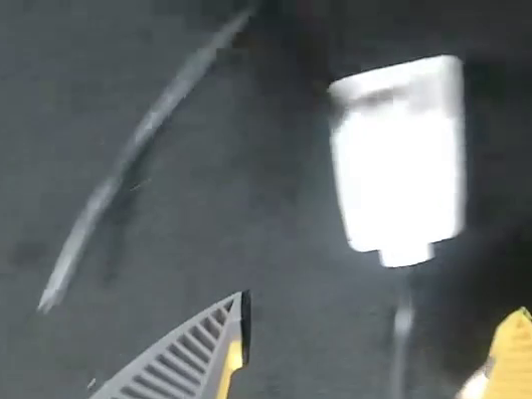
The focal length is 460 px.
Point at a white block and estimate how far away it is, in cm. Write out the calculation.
Location: (396, 162)
Opposite edges: (396, 65), (400, 266)
Apparent size = √((400 - 396)² + (266 - 65)²) = 201 px
True size ≈ 6.3 cm
Depth = focal length · true size / apparent size = 460 · 6.3 / 201 = 14.4 cm
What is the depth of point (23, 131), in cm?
16.5
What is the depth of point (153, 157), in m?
0.158
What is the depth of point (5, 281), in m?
0.188
